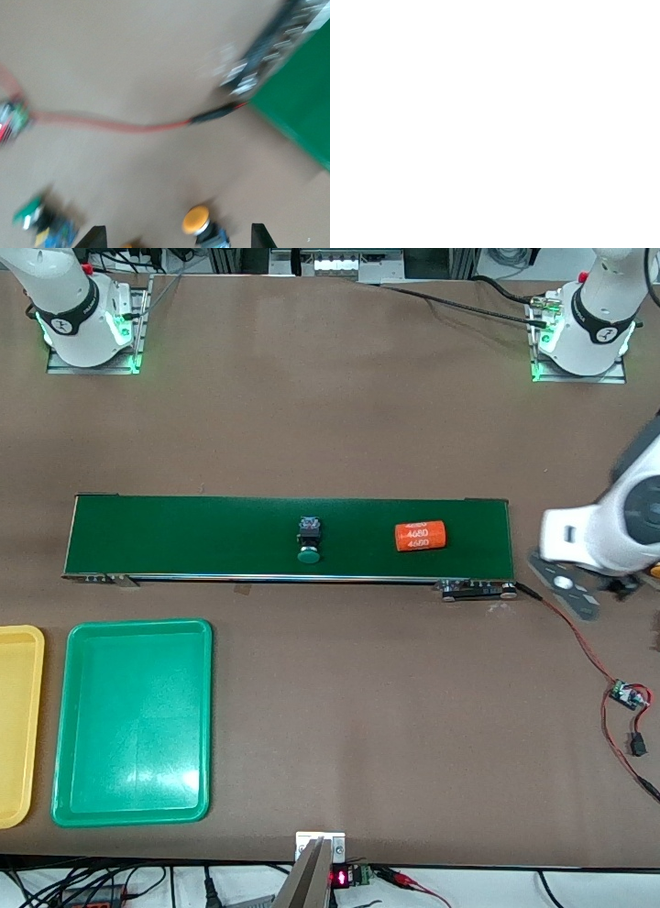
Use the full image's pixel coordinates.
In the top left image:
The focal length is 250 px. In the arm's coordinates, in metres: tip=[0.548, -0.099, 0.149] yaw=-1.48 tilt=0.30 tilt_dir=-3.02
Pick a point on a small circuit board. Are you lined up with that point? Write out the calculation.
Small circuit board: pixel (8, 123)
Spot straight below the gripper: (186, 139)
Error right in the image ~ -0.208 m
Error up in the image ~ 0.031 m
Image right, in the arm's axes = (cos(yaw), sin(yaw)) = (cos(-1.48), sin(-1.48)) = (0.091, -0.996)
Image up, in the arm's axes = (-sin(yaw), cos(yaw)) = (0.996, 0.091)
Move = error right * image right + error up * image up = -0.208 * (0.091, -0.996) + 0.031 * (0.996, 0.091) = (0.012, 0.210) m
Goal = tip + move = (0.548, -0.099) + (0.012, 0.210) = (0.560, 0.111) m
Distance to move = sqrt(0.012**2 + 0.210**2) = 0.210 m
Lined up (within 0.02 m)? 0.210 >= 0.02, so no
